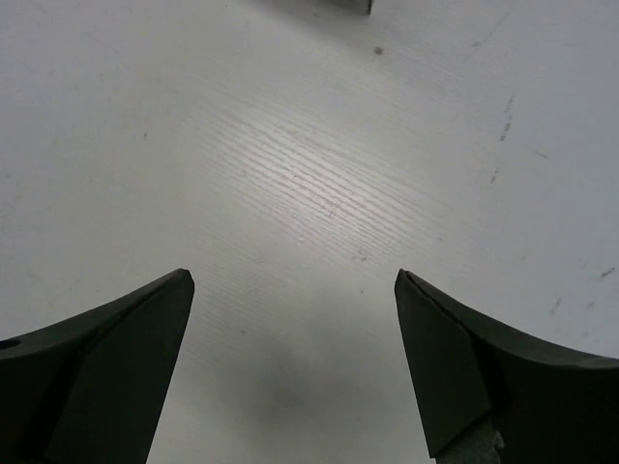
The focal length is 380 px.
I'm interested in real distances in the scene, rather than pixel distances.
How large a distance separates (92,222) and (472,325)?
0.281 m

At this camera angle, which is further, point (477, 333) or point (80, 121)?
point (80, 121)

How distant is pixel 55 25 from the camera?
292 millimetres

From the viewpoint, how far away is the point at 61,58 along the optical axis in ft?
0.953

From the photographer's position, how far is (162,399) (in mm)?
121

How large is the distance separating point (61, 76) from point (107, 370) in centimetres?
29.3

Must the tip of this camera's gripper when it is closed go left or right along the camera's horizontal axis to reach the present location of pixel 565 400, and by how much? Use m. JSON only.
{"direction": "right", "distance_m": 0.043}

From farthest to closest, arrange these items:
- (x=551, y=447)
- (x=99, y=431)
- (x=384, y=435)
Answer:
(x=384, y=435), (x=99, y=431), (x=551, y=447)

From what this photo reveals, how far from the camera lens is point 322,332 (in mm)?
274

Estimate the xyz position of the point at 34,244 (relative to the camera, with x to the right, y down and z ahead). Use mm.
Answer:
(-208, 5, 283)

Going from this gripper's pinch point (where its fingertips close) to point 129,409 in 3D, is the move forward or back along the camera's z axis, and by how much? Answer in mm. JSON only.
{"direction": "back", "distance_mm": 51}

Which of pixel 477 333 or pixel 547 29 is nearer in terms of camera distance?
pixel 477 333

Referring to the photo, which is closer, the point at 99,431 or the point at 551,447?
the point at 551,447

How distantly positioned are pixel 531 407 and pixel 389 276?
0.705ft

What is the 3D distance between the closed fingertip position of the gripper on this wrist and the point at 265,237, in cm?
13.3

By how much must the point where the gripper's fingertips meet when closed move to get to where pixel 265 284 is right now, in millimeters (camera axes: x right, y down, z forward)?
(-26, 18, 128)

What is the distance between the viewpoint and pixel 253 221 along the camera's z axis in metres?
0.280

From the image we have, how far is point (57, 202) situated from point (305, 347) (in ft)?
0.709

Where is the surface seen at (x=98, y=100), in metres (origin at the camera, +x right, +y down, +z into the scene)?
(-0.163, -0.106, 0.288)

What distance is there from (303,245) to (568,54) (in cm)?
24.4

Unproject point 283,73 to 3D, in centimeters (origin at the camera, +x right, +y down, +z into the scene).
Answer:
(-2.0, -12.4, 28.5)

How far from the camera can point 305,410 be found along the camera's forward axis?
10.69 inches

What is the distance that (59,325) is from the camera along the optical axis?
3.54 inches

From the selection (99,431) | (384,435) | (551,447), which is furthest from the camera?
(384,435)

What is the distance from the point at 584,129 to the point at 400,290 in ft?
0.777

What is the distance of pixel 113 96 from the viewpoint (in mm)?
288

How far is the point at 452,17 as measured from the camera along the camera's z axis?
284 mm
